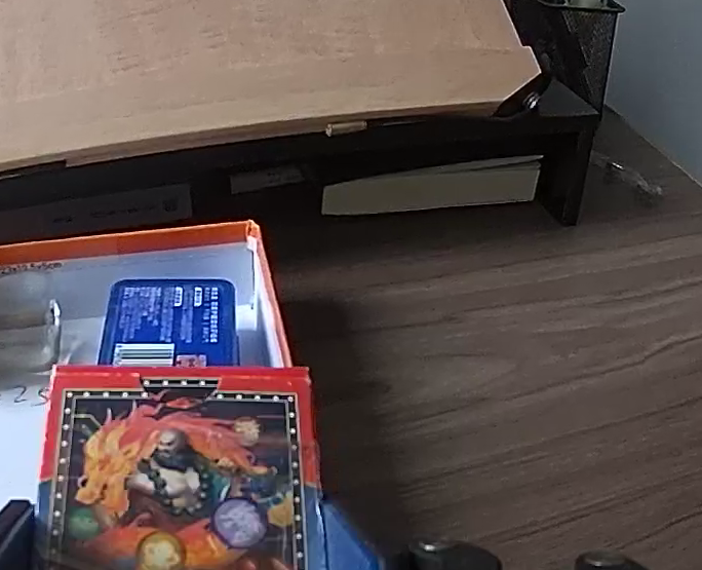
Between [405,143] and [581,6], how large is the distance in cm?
24.5

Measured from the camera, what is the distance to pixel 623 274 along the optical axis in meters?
0.43

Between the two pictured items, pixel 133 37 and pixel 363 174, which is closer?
pixel 133 37

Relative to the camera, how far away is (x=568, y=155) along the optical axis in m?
0.45

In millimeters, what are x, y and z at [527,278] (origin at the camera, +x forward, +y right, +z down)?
(423, 99, -4)

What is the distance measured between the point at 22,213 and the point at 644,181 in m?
0.41

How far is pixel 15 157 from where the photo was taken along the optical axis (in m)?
0.32

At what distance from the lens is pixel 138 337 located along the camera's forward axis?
0.31 m

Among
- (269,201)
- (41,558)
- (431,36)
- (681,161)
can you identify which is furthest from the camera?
(681,161)

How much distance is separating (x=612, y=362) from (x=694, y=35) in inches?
18.69

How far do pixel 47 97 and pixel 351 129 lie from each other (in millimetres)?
147

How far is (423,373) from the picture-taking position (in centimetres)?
35.9

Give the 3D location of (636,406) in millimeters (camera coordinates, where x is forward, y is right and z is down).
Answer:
(350, 140, 55)

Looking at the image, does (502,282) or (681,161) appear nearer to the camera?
(502,282)

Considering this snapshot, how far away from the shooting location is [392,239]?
1.451 ft

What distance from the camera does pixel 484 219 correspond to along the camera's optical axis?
0.47 metres

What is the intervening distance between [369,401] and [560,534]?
4.14 inches

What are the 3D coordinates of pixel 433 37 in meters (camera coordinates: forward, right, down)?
(0.410, 0.050, -0.136)

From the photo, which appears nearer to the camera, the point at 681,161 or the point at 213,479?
the point at 213,479

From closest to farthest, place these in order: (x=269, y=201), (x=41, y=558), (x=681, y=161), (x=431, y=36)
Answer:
1. (x=41, y=558)
2. (x=431, y=36)
3. (x=269, y=201)
4. (x=681, y=161)

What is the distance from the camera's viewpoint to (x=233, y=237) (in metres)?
0.36

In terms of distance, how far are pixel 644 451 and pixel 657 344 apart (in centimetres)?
7.8

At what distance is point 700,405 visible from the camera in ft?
1.16
